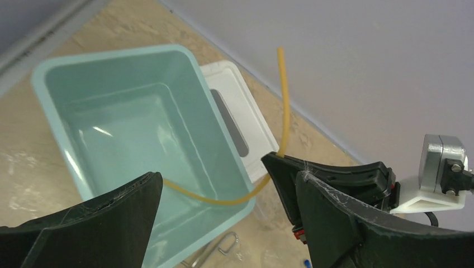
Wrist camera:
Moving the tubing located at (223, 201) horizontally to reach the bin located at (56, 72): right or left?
left

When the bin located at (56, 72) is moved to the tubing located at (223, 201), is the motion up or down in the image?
down

